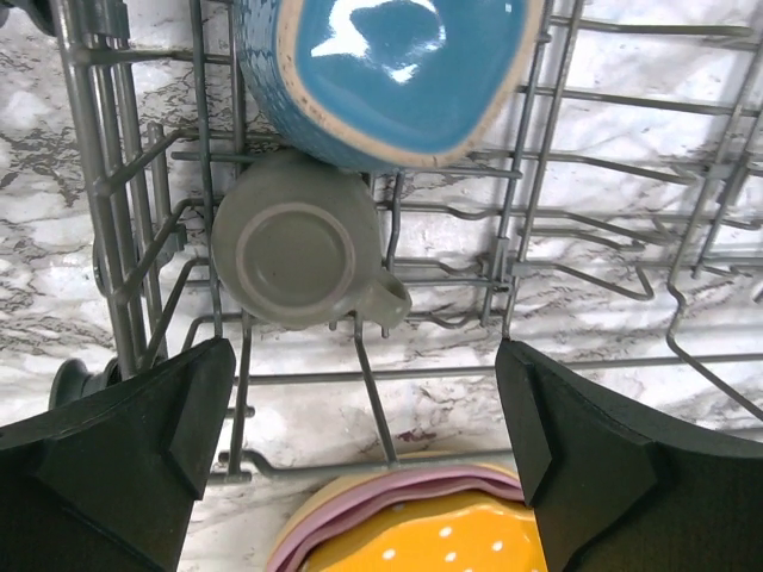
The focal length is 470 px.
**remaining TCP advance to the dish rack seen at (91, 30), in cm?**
approximately 3.0 cm

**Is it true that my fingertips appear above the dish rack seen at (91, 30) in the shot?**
no

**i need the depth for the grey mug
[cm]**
approximately 15.5 cm

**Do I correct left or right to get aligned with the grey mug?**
left

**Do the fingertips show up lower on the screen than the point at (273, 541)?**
no

